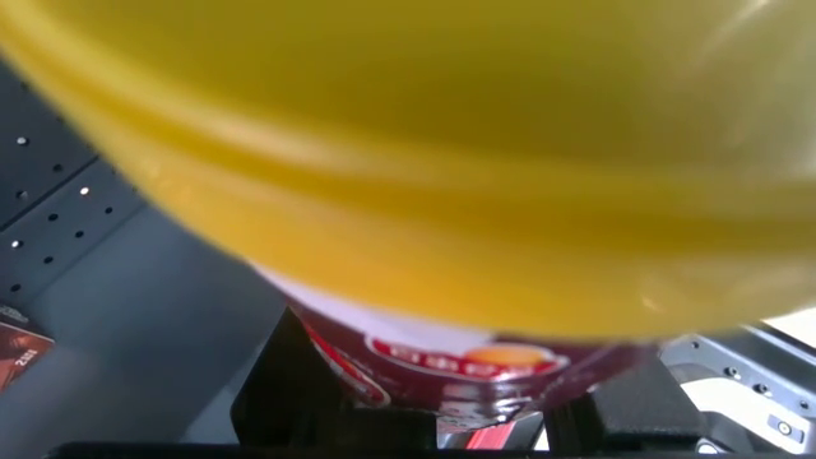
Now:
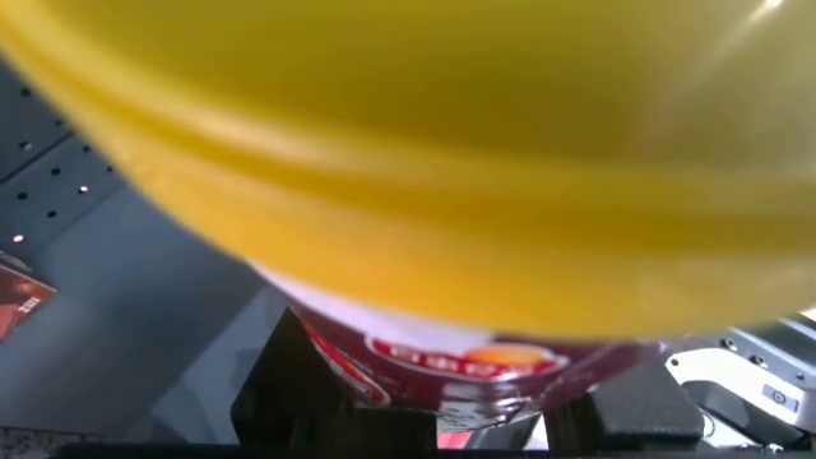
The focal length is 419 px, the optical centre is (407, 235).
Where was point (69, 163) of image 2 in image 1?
[66, 208]
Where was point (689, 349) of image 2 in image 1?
[694, 379]
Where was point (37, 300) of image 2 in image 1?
[34, 352]
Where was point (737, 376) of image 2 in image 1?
[742, 406]
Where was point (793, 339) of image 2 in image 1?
[795, 366]
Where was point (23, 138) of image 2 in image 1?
[19, 186]
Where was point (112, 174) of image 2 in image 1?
[112, 213]
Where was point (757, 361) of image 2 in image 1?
[762, 390]
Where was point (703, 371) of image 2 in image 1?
[708, 402]
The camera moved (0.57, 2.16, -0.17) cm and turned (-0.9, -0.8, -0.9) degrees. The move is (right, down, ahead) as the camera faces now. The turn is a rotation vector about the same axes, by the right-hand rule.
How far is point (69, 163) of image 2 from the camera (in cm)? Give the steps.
In image 1: (66, 208)
Lens distortion: small
Corrected for the turn = (66, 208) rotated by (0.9, 0.8, 0.9) degrees = (76, 196)
Shift in y = 196 - 163 = 33 px
Pixels from centre = 196 - 235 = -39 px
Depth = (focal length * move down - pixels from centre * move ahead) / shift = (419 * 2.16 - (-39) * (-0.17)) / 33 = (905.04 - 6.63) / 33 = 898.41 / 33 = 27.2 cm
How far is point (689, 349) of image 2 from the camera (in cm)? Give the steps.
In image 1: (694, 379)
Lens distortion: small
Corrected for the turn = (694, 379) rotated by (0.9, 0.8, 0.9) degrees = (699, 378)
Shift in y = 378 - 349 = 29 px
Pixels from centre = 378 - 235 = 143 px
Depth = (focal length * move down - pixels from centre * move ahead) / shift = (419 * 2.16 - 143 * (-0.17)) / 29 = (905.04 - (-24.31)) / 29 = 929.35 / 29 = 32.0 cm
